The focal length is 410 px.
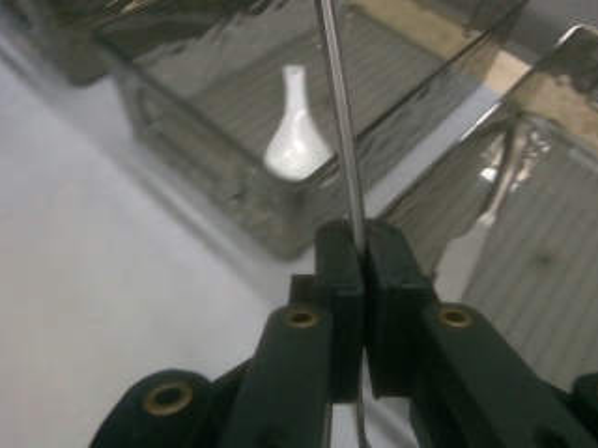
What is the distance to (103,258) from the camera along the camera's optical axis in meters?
0.235

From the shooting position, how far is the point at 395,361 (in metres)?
0.075

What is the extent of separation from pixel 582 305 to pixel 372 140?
164 mm

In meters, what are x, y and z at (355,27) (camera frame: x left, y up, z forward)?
(-0.053, 0.183, 0.375)

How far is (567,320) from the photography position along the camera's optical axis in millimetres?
231

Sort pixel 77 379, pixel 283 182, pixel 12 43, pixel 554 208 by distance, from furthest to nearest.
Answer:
pixel 12 43 > pixel 554 208 > pixel 77 379 > pixel 283 182

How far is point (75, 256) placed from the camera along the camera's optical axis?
235 millimetres

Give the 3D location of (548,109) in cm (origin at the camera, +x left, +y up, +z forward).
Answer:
(-20.1, 9.3, 31.6)

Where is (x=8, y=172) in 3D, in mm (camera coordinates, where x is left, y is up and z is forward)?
(182, 32, 263)

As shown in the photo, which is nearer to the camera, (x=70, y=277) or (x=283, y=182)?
(x=283, y=182)

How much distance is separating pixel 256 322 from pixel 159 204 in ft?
0.322

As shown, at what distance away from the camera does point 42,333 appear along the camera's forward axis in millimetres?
211

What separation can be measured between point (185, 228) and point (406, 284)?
0.198 m

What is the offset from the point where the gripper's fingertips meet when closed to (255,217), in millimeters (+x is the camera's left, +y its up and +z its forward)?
(38, 10, 112)

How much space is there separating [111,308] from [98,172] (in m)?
0.096

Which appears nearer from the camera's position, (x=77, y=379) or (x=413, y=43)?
(x=77, y=379)

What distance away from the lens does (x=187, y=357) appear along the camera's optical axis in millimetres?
209

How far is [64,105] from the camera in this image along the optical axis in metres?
0.297

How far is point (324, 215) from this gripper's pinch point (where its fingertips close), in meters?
0.116

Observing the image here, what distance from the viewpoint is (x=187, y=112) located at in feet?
0.646

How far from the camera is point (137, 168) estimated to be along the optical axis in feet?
0.891

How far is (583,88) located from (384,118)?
195 mm

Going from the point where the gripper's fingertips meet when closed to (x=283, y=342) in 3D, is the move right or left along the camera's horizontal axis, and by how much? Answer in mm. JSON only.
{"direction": "left", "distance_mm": 17}

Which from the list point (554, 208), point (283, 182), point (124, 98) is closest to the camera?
point (283, 182)

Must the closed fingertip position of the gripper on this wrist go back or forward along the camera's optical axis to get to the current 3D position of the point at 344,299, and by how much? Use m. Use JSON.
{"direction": "back", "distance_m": 0.039}

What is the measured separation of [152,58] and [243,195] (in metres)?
0.121

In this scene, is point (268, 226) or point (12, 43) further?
point (12, 43)
